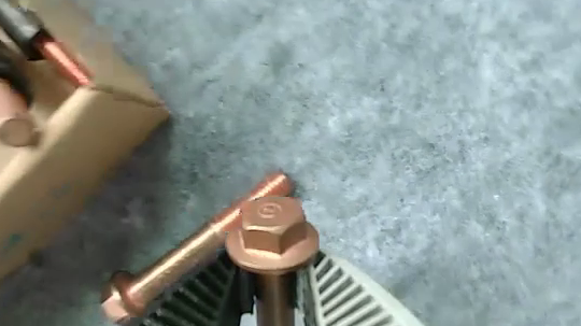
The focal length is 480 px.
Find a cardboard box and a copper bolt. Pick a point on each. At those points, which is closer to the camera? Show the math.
Cardboard box: pixel (9, 198), depth ≈ 12.5 cm
Copper bolt: pixel (128, 293), depth ≈ 15.8 cm
Depths: 12.5 < 15.8
Closer: cardboard box
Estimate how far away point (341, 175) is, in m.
0.160
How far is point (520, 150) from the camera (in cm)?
15.2
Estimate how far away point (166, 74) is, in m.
0.165
